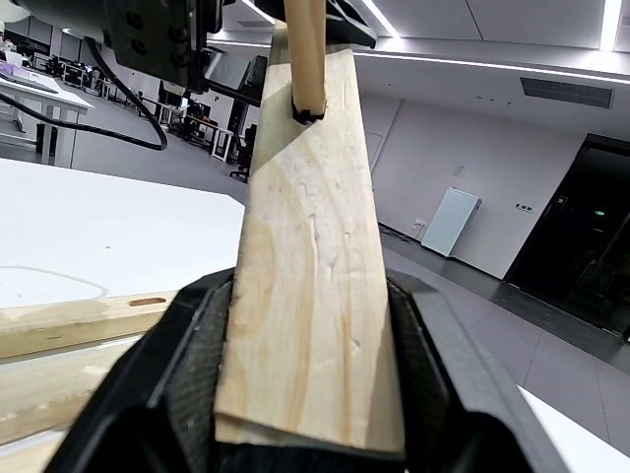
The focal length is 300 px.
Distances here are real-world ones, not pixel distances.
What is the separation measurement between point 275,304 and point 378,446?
0.038m

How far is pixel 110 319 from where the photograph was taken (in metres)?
0.224

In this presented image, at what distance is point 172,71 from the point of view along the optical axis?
136 mm

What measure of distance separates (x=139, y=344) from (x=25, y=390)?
189 millimetres

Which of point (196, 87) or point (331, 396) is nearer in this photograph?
point (331, 396)

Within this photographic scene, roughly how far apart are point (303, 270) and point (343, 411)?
0.113ft

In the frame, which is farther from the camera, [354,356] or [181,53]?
[181,53]

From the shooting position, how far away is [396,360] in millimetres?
70

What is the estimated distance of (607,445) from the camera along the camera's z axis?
13.12 inches

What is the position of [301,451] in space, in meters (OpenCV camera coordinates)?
(-0.003, 0.042, 0.063)

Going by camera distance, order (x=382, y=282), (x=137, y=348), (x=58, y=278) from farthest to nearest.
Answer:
(x=58, y=278)
(x=382, y=282)
(x=137, y=348)

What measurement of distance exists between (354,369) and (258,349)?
0.023 metres

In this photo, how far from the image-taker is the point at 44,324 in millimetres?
203

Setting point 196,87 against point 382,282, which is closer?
point 382,282

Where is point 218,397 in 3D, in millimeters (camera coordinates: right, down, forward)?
(-21, 32, 66)

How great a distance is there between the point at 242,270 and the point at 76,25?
5.97 inches

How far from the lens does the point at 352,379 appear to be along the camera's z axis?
0.223ft

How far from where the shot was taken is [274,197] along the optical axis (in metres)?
0.090

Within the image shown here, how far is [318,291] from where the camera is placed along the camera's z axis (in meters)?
0.077

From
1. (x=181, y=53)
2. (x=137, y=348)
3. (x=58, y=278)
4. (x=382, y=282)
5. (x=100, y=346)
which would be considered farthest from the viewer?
(x=58, y=278)

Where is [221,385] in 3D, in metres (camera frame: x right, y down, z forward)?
(-0.021, 0.030, 0.067)

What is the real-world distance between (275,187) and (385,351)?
0.183 ft

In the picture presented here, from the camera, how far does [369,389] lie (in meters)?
0.067
